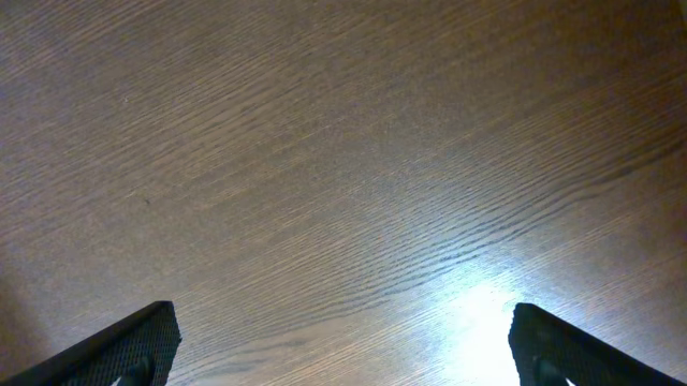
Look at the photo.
How far off is the surface at (631, 129) from whoever took this picture?
A) 276 millimeters
B) 596 millimeters
A
Is the surface at (41, 357) less than 700 millimeters out from the lens?
A) No
B) Yes
B
What's the distance from my viewpoint to the surface at (408, 288)?
A) 1153 millimeters
B) 725 millimeters
C) 287 millimeters
D) 456 millimeters
C
The surface at (204, 301) is how far from the camera?
A) 188 millimeters
B) 278 millimeters
B
Camera distance of the surface at (103, 271)?
A) 942 millimeters
B) 408 millimeters
C) 620 millimeters
D) 269 millimeters
D
Guess how far the surface at (251, 332) is from the lens.
A) 65 millimeters
B) 31 millimeters
C) 136 millimeters
D) 285 millimeters
D
So how far away from us is the surface at (62, 168) in this picture?
A) 254 millimeters
B) 144 millimeters
A
